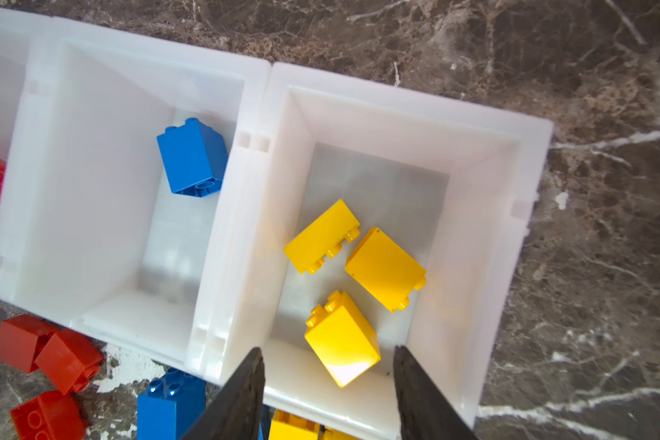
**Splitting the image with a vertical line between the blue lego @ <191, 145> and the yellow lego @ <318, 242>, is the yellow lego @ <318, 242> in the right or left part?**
right

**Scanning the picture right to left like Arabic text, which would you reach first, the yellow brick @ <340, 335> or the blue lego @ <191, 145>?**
the yellow brick

